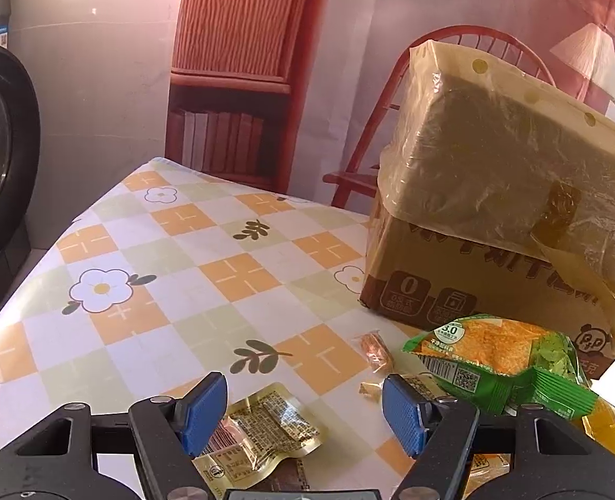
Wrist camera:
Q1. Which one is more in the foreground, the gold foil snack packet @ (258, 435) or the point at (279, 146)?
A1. The gold foil snack packet @ (258, 435) is in front.

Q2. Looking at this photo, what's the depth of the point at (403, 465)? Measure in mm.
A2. Estimated at 223 millimetres.

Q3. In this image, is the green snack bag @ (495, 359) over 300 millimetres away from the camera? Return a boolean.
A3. false

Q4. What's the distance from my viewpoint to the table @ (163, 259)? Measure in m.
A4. 0.344 metres, roughly.

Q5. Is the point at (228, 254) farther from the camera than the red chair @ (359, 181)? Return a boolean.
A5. false

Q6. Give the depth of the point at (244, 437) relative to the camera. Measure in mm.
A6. Depth: 213 millimetres.

